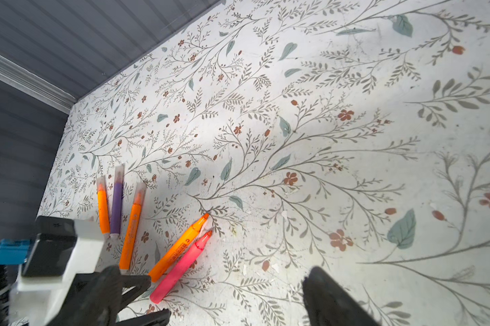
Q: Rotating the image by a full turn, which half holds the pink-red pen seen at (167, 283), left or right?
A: Left.
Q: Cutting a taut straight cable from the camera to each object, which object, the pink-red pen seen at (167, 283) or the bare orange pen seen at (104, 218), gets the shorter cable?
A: The pink-red pen.
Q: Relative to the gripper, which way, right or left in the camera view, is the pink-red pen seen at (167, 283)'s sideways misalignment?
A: Left.
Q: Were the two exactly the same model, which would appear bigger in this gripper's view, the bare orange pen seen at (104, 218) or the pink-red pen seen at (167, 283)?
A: The pink-red pen.
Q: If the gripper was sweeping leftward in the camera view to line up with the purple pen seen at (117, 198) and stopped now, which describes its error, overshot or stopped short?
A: Stopped short.
